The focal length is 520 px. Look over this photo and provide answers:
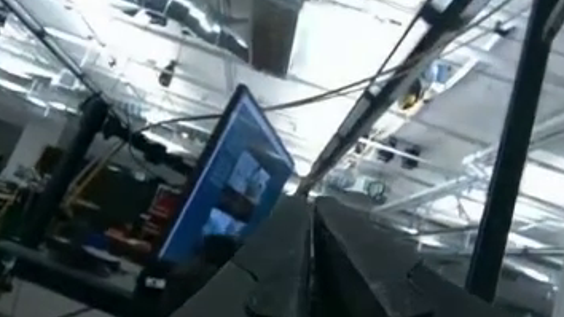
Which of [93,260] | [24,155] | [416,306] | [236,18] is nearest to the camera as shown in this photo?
[416,306]

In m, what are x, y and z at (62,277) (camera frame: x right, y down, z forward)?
(-0.499, 0.271, 1.171)

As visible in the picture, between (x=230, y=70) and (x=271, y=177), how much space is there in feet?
10.201

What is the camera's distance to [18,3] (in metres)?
4.158

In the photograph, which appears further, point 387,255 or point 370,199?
point 370,199

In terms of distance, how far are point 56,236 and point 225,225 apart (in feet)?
1.438

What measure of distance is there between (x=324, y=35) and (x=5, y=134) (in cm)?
298.2

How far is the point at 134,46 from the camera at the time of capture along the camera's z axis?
452.4 centimetres

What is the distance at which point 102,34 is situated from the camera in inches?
175.29

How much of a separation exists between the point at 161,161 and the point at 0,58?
12.806 ft

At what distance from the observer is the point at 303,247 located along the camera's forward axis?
81 millimetres

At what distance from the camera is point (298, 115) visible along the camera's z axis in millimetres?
4161

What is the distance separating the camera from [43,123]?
179.13 inches

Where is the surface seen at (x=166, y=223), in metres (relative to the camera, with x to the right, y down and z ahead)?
(-0.237, 0.132, 1.057)

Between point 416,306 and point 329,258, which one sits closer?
point 416,306

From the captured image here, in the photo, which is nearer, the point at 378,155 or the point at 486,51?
the point at 486,51

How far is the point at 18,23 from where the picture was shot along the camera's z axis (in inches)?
169.44

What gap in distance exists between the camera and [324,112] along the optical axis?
408.8cm

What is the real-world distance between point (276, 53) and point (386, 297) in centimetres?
355.7

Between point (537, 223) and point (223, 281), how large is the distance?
16.402 feet

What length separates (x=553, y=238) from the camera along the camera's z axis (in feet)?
15.024

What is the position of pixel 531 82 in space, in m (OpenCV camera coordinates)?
(0.362, -0.112, 0.756)

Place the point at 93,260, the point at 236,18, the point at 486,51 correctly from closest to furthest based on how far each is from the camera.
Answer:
1. the point at 93,260
2. the point at 486,51
3. the point at 236,18
